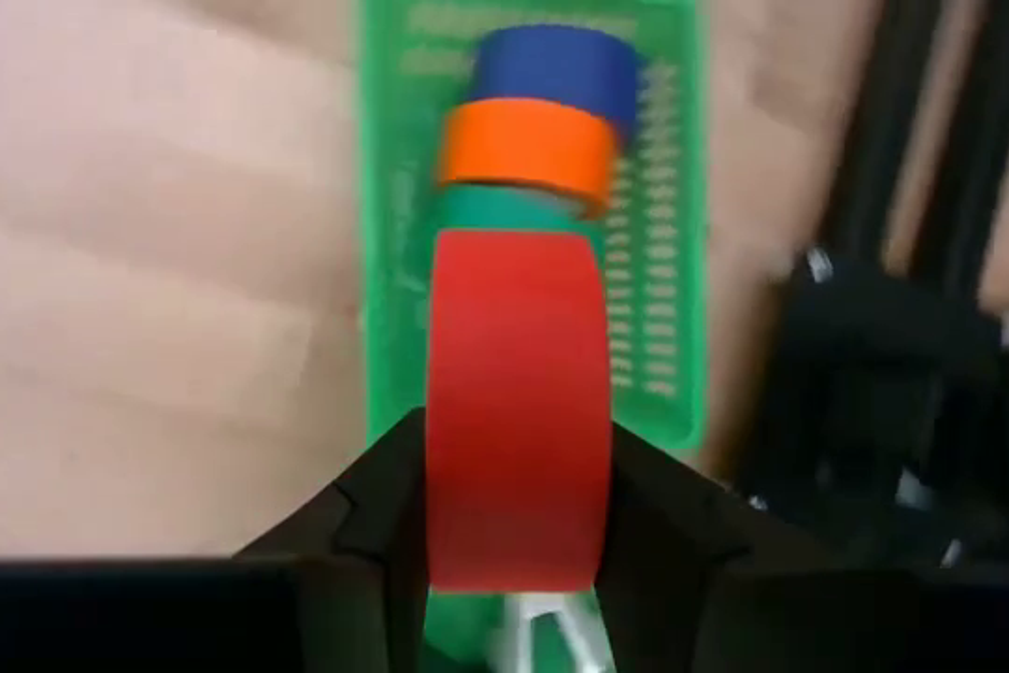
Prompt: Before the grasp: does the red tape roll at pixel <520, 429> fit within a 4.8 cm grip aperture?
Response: Yep.

